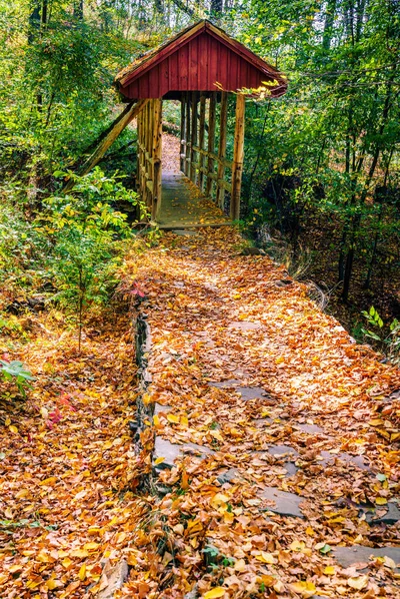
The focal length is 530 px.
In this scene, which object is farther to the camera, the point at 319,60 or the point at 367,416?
the point at 319,60

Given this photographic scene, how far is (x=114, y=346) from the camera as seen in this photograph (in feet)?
26.1

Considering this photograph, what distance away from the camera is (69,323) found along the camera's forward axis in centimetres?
852

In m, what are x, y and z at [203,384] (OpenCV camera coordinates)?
(0.04, 0.90, 5.59)

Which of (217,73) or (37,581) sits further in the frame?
(217,73)

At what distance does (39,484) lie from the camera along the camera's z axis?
508 centimetres

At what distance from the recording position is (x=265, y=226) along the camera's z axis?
13547 mm

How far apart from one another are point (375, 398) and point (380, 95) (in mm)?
8930

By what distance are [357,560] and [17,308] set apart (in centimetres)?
703

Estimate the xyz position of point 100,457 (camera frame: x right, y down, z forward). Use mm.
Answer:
(-1031, 1642, 5477)

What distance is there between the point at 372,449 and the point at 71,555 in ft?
8.57

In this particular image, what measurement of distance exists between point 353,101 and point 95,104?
6.66m

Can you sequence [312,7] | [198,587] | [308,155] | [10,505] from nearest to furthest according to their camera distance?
[198,587]
[10,505]
[312,7]
[308,155]

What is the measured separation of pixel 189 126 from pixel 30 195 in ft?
24.1

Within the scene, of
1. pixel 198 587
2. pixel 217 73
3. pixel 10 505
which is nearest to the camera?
pixel 198 587

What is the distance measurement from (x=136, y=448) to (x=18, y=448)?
1.31 meters

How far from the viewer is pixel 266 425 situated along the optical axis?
4.93 meters

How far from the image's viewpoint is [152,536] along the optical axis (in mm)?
3584

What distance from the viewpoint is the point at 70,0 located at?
14.6 metres

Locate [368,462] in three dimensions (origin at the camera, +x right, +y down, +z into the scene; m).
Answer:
(1.38, 1.34, 4.34)

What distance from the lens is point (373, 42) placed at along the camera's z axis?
415 inches

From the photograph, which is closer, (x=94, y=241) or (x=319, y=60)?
(x=94, y=241)

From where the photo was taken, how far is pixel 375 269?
1598 cm
